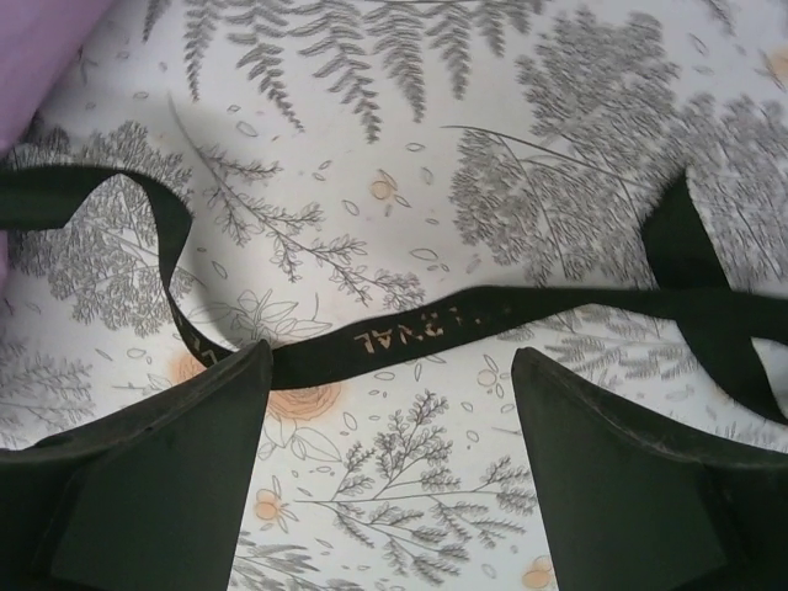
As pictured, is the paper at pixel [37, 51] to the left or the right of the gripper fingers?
left
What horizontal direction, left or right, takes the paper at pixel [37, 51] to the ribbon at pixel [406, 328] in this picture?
right
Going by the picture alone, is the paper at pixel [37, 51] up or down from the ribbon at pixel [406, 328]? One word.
up
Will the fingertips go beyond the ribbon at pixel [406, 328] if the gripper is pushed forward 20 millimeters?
No
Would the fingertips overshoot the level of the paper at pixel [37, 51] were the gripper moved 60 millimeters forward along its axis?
No
